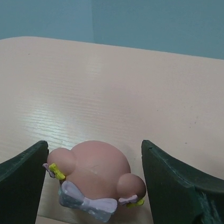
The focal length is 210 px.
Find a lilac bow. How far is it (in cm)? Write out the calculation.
Pixel: (100, 205)
Opposite edges: (61, 191), (114, 212)
Size in pixels = √((114 - 61)² + (212 - 191)²) = 57 px
Physical size ≈ 3.0 cm
Distance from the camera = focal length · physical size / size in pixels = 210 · 3.0 / 57 = 11.1 cm
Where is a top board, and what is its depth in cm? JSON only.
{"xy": [118, 95], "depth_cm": 19.8}
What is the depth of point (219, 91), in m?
0.199
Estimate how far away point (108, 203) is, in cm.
10.9
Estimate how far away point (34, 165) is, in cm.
12.1
